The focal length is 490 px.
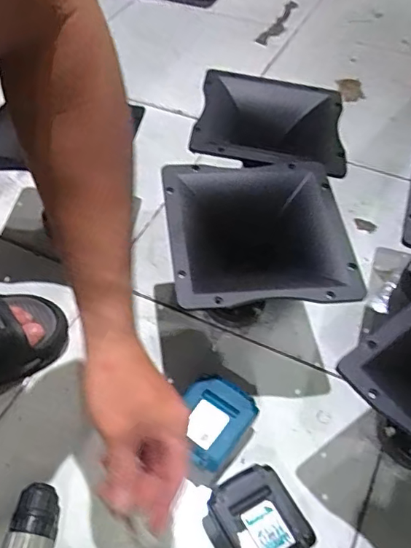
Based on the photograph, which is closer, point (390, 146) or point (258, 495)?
point (258, 495)

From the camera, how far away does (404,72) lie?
1041 millimetres

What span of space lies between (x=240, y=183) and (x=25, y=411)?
0.363 m

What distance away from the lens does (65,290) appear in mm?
658

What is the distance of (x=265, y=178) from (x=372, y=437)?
0.315 m

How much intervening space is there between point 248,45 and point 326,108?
1.605 feet

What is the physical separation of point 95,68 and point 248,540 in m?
0.400

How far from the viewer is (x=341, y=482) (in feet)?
1.674

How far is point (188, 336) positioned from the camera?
0.624 m

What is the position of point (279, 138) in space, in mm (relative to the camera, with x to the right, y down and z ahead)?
(106, -193, 749)

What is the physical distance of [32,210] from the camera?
2.483 ft

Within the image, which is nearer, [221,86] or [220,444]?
[220,444]

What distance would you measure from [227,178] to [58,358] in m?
0.297

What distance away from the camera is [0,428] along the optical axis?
0.529 meters

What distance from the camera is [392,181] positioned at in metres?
0.840

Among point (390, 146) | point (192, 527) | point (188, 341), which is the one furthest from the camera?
point (390, 146)

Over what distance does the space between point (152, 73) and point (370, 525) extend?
35.86 inches

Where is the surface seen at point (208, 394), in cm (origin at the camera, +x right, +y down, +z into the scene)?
(0.3, 13.0, 51.8)

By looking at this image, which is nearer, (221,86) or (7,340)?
(7,340)

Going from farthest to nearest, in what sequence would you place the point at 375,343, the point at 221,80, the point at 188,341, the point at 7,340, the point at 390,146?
the point at 390,146, the point at 221,80, the point at 188,341, the point at 7,340, the point at 375,343

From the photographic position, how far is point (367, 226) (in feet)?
2.539

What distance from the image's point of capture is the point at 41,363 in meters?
0.570

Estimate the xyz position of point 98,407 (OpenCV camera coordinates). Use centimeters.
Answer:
(-7.6, 9.5, 33.4)
